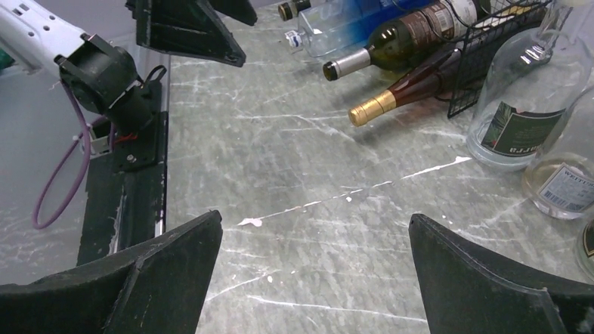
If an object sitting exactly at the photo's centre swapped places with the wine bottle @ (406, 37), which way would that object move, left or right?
Right.
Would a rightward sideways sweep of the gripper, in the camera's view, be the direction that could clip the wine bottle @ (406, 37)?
Yes.
